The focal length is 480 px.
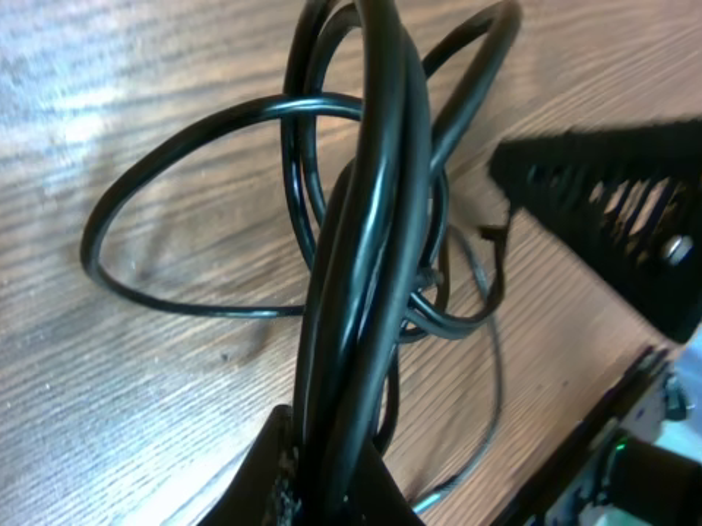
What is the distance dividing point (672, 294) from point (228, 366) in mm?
175

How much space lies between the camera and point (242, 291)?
222 mm

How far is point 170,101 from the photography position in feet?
0.629

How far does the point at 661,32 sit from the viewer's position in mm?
452

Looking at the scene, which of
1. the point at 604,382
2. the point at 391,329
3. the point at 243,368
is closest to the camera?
the point at 391,329

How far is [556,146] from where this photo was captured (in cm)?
16.6

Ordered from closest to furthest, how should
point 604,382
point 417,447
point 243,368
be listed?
point 243,368 < point 417,447 < point 604,382

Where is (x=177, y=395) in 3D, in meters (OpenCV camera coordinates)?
(-0.078, 0.059, 0.209)

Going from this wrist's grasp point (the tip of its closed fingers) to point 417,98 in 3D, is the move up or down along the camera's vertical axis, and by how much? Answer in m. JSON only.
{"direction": "up", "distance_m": 0.058}

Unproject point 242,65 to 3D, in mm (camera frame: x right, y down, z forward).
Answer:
(-49, -88, 209)

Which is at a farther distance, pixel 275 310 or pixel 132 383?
pixel 275 310

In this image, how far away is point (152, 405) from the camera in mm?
202

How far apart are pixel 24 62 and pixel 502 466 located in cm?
39.0

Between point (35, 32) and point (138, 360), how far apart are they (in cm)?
13.0

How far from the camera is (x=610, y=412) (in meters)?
0.442

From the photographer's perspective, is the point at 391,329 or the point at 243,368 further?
the point at 243,368

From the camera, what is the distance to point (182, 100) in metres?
0.195

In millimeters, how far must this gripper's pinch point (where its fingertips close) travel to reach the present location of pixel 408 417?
223

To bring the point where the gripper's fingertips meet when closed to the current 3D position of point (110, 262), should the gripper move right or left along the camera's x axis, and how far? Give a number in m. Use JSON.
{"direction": "left", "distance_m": 0.090}

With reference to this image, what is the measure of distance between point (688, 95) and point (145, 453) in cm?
58.7

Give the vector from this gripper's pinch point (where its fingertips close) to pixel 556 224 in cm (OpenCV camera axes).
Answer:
(7.5, -4.7, 6.9)

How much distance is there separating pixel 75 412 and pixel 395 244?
0.175m

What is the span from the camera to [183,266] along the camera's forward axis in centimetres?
20.3

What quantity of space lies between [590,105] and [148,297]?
14.44 inches

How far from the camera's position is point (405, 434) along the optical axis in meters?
0.305

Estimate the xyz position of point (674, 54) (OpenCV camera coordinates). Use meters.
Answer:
(0.312, -0.201, 0.473)
